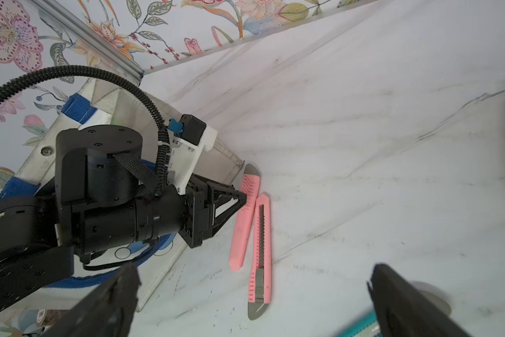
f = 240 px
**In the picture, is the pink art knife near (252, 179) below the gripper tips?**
No.

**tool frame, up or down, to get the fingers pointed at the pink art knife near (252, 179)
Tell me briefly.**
Move down.

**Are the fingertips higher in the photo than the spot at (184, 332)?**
Yes.

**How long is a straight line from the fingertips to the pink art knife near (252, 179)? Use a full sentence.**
From the fingertips, the distance to the pink art knife near (252, 179) comes to 0.312 meters.

